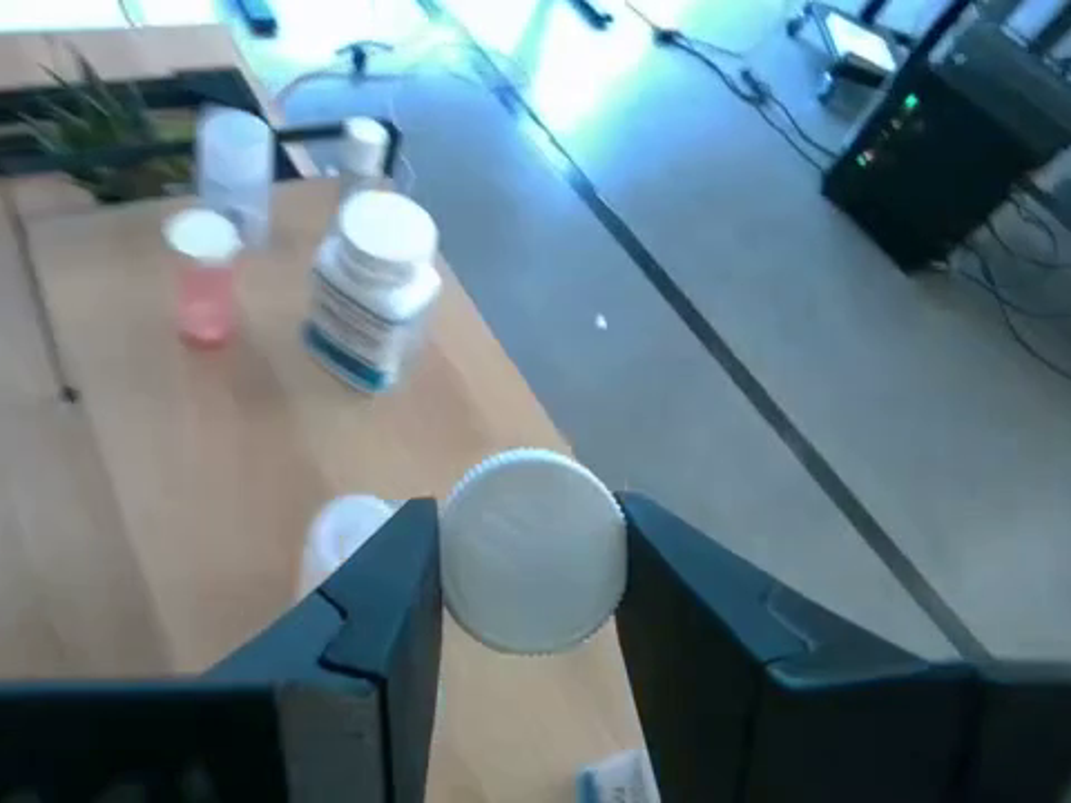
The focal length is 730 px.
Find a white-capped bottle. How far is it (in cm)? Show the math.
Location: (538, 549)
Edge pixels: (533, 449), (533, 654)
Span in the image = 654 - 449 = 205 px
Actual span ~ 2.7 cm
Distance = focal length * actual span / span in the image = 730 * 2.7 / 205 = 9.6 cm
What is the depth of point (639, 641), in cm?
8.7
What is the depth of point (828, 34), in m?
2.977
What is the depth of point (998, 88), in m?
2.135
